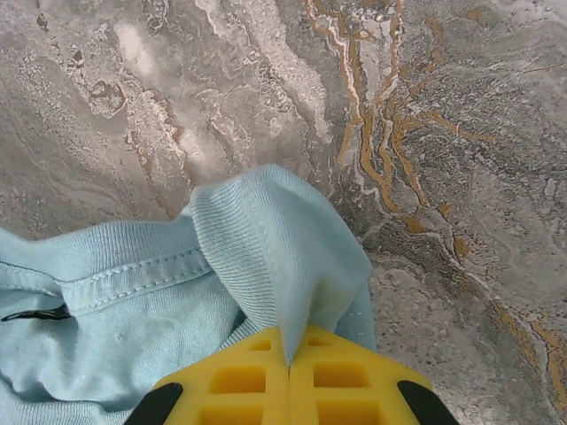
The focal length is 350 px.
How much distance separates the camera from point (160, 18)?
0.149 meters

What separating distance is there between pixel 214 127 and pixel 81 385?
0.102m

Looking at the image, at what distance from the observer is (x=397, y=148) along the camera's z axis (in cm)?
11.3

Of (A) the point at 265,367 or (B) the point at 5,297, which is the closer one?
(A) the point at 265,367

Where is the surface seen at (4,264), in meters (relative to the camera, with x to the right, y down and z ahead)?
(-0.100, 0.018, 0.123)

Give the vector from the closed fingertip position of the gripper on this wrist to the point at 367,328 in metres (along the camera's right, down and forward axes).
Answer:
(0.025, 0.001, 0.015)

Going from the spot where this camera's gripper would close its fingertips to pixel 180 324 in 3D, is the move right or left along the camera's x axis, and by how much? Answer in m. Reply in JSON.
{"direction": "left", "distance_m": 0.034}

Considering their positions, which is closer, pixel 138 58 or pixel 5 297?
pixel 5 297

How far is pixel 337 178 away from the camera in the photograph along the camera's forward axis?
0.119m

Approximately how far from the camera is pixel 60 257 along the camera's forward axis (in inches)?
4.32

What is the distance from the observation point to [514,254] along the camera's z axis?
0.328 feet

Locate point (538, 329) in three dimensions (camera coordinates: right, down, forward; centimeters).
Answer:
(7.2, 3.3, 9.7)

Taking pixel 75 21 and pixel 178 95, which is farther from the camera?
pixel 75 21

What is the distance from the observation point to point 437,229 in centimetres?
10.7

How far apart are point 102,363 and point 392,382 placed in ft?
0.314

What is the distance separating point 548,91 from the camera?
0.100 m

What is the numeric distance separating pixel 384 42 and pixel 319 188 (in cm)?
5.4

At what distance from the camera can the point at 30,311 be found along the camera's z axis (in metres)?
0.122

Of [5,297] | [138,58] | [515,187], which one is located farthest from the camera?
[138,58]

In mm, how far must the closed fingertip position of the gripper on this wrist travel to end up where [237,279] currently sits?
22

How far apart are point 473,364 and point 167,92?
0.487 feet

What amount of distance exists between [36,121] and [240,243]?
145mm

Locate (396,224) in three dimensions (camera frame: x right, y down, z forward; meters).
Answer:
(0.036, 0.004, 0.111)

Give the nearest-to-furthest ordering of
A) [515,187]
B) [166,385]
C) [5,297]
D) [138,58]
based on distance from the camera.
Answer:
1. [166,385]
2. [515,187]
3. [5,297]
4. [138,58]

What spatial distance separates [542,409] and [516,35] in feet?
0.356

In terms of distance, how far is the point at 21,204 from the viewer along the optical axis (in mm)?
170

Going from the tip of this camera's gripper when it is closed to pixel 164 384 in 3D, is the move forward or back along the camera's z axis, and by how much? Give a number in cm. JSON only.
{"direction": "back", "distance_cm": 2.9}
